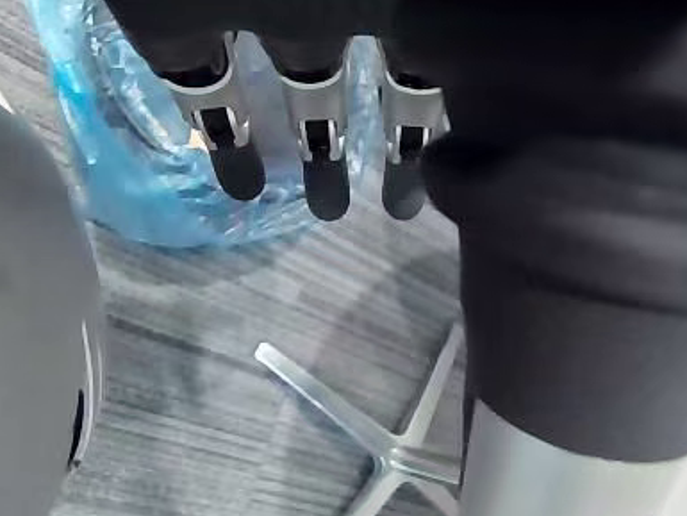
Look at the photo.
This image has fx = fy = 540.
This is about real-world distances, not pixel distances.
> What's the distance between the spot at (125, 338) and the spot at (31, 109)? A rough figure will do.
roughly 24 cm
> What's the distance between the spot at (140, 413) and the spot at (220, 63)? A rough figure will do.
roughly 53 cm
> What's the distance between the spot at (322, 447) and the spot at (218, 165)? A rough figure will do.
roughly 57 cm
> Between the spot at (218, 165) and the spot at (31, 109), how much farther out is the latter? A rough figure will do.
Close to 41 cm.
> I'd like the distance from the camera to the spot at (220, 63). A rough figure will do.
It's 13 cm away.
> is the spot at (125, 338) behind the spot at (352, 341) depth-wise
Yes or no?
no
